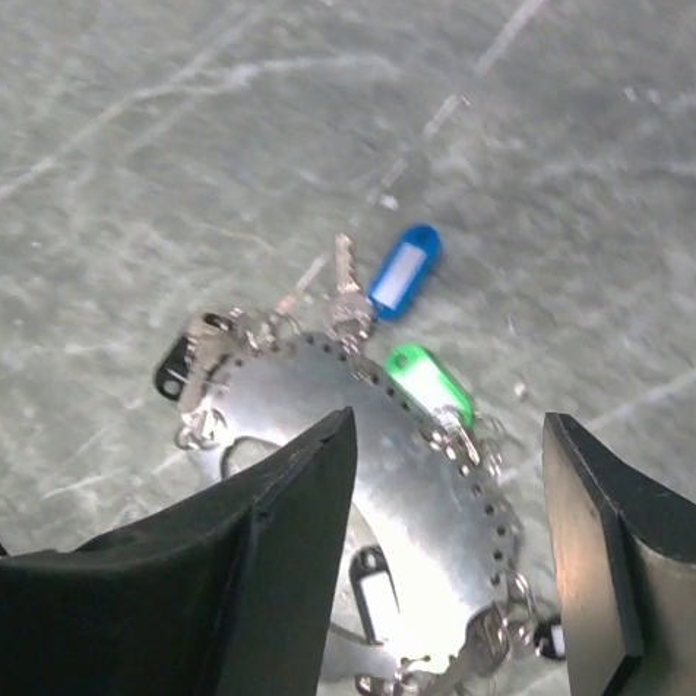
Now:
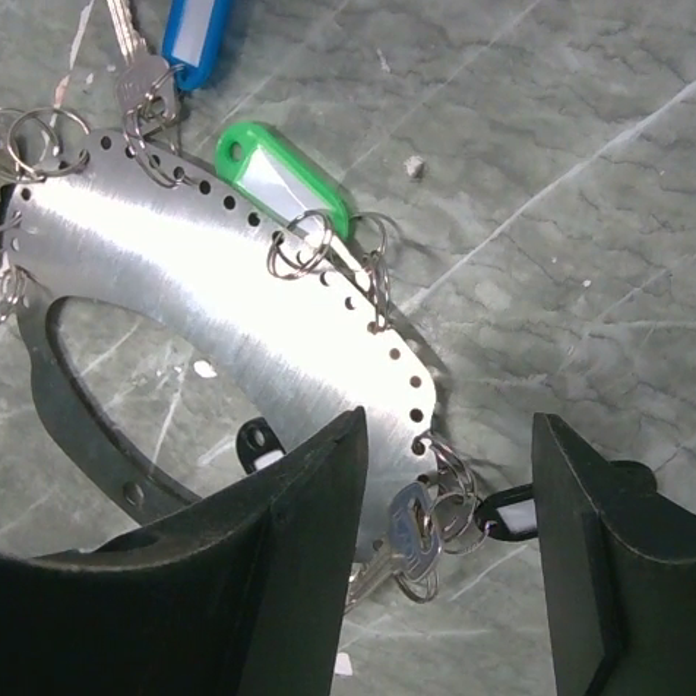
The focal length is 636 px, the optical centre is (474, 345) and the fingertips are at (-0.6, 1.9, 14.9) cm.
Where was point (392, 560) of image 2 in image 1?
[460, 670]
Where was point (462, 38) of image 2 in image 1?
[563, 321]
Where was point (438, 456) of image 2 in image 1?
[509, 588]
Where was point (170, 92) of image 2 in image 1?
[365, 318]
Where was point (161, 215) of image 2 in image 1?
[339, 393]
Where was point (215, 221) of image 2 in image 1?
[378, 403]
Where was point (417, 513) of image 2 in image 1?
[490, 628]
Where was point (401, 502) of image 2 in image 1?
[478, 618]
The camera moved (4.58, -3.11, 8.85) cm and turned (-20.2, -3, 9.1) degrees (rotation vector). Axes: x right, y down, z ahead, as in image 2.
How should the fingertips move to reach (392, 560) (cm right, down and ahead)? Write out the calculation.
Same point in image 1: (460, 670)
Lens distortion: small
With the camera's turn undone = (460, 670) rotated by (20.2, 3, -9.1) degrees = (523, 419)
Shift in y = 419 - 560 = -141 px
Pixels from centre = 419 - 345 = 74 px
Depth = (focal length * move down - pixels from centre * move ahead) / shift = (636 * (-3.11) - 74 * 8.85) / (-141) = (-1977.96 - 654.9) / (-141) = -2632.86 / (-141) = 18.7 cm
Right of the camera = (x - centre x) * depth / focal length = (392 - 474) * 18.7 / 636 = -2.4 cm
Down from the camera = (y - centre y) * depth / focal length = (560 - 345) * 18.7 / 636 = 6.3 cm
Offset = (right, down, depth) - fingertips = (-2.4, 6.3, 18.7) - (-0.6, 1.9, 14.9) = (-1.8, 4.4, 3.8) cm
Would the fingertips close on that exact spot? no
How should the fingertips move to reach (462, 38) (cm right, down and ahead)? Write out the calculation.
Same point in image 1: (563, 321)
Lens distortion: small
With the camera's turn undone = (563, 321) rotated by (20.2, 3, -9.1) degrees = (582, 64)
Shift in x = 582 - 462 = 120 px
Pixels from centre = 582 - 474 = 108 px
Depth = (focal length * move right - pixels from centre * move ahead) / shift = (636 * 4.58 - 108 * 8.85) / 120 = (2912.88 - 955.8) / 120 = 1957.08 / 120 = 16.3 cm
Right of the camera = (x - centre x) * depth / focal length = (462 - 474) * 16.3 / 636 = -0.3 cm
Down from the camera = (y - centre y) * depth / focal length = (38 - 345) * 16.3 / 636 = -7.9 cm
Offset = (right, down, depth) - fingertips = (-0.3, -7.9, 16.3) - (-0.6, 1.9, 14.9) = (0.3, -9.8, 1.4) cm
Would the fingertips close on that exact spot? no
